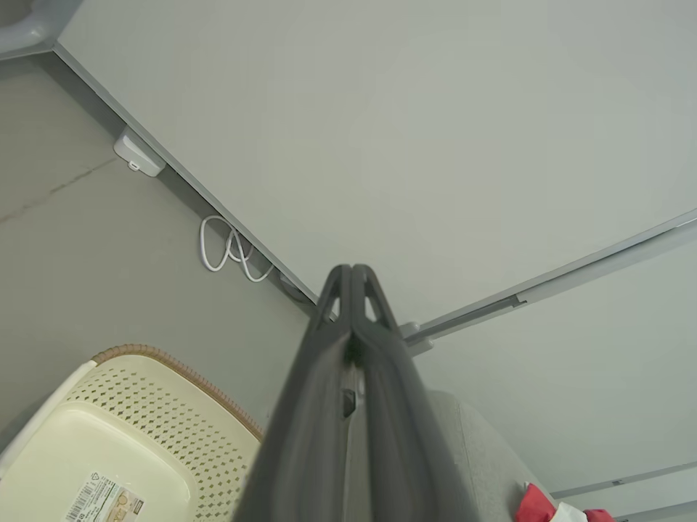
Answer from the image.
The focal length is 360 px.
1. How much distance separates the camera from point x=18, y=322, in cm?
~45.2 cm
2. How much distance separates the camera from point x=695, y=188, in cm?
~64.4 cm
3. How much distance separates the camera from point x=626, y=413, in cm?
~111.6 cm
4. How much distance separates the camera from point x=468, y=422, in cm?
~62.9 cm
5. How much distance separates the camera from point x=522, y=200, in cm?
~69.7 cm
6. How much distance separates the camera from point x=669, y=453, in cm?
~126.1 cm
